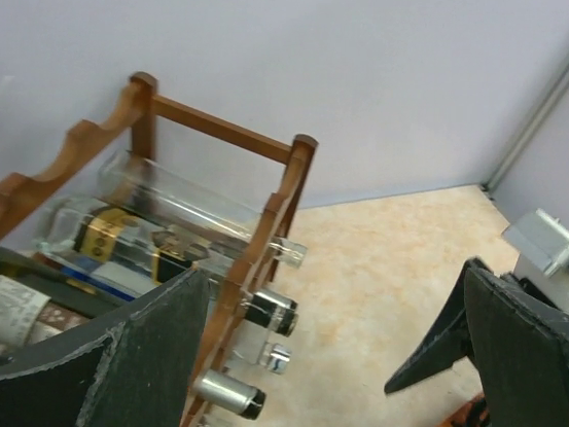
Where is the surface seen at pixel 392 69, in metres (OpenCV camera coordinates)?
(0.173, -0.230, 0.697)

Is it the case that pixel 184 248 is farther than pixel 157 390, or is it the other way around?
pixel 184 248

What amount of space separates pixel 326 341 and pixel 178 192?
303 millimetres

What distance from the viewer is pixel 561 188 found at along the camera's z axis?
0.91 metres

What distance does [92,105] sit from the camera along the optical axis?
0.57 meters

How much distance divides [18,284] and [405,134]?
2.143 ft

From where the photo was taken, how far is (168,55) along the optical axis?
1.823 ft

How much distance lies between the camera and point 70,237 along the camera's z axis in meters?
0.46

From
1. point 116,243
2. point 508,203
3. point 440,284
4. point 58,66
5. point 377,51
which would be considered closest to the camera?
point 116,243

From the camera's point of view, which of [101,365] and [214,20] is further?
[214,20]

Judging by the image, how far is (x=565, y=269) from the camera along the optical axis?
0.23 m

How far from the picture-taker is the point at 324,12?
23.15 inches

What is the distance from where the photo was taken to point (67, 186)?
50.1 centimetres

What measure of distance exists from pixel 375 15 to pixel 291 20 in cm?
12.7

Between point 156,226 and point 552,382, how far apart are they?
1.514ft

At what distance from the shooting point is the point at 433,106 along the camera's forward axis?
0.80 m

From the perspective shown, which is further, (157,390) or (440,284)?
(440,284)

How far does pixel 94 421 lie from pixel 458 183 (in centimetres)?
104.1

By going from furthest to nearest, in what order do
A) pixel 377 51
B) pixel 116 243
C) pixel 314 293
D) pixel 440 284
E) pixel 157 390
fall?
pixel 440 284 → pixel 314 293 → pixel 377 51 → pixel 116 243 → pixel 157 390

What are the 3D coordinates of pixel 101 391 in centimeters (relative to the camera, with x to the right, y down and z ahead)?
(-3.4, 3.3, 8.6)

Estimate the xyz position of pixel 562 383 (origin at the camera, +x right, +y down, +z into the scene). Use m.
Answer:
(0.053, 0.032, 0.078)

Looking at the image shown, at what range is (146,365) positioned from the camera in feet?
0.34

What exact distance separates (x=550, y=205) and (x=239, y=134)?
763mm
